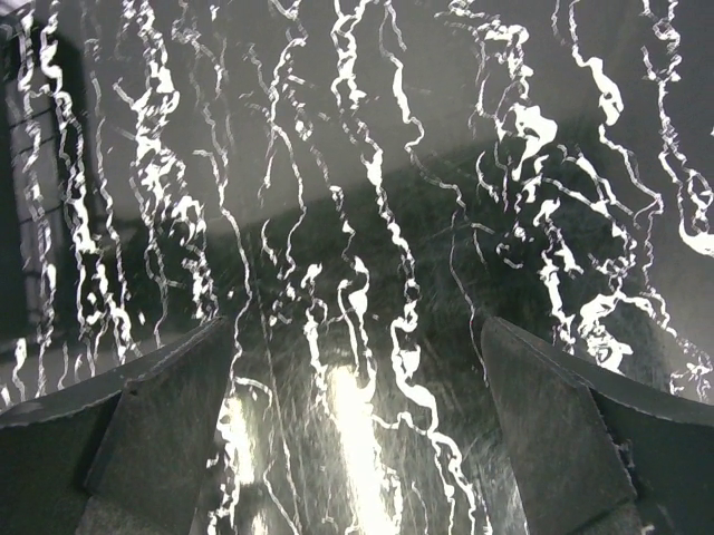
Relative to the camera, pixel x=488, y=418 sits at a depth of 31.6 centimeters.
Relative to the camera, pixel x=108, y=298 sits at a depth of 43.7 centimeters.
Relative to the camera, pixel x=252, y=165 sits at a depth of 39.8 centimeters.
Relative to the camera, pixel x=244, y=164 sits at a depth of 40.1 centimeters.
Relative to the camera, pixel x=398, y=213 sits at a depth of 35.1 centimeters.
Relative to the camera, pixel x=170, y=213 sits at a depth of 42.3 centimeters.
